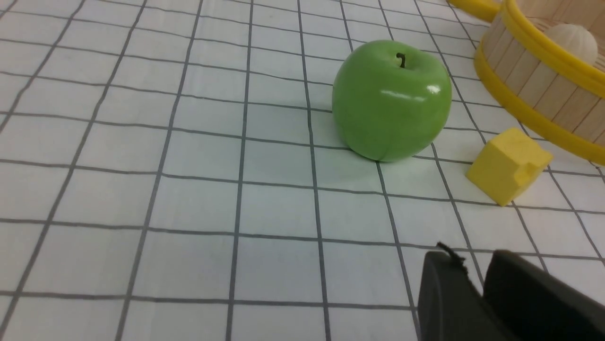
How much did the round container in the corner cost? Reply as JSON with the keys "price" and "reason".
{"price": null, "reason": "The photo doesn't show what the container cost."}
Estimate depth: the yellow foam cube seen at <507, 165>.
28 cm.
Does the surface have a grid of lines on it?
Yes, dark lines form a grid across the white surface.
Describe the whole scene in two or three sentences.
A green apple and a small yellow block sit on a white surface marked with a grid of dark lines. In the top right corner is part of a round container with a yellow rim, holding a pale, rounded object. A dark gripper shows at the bottom right.
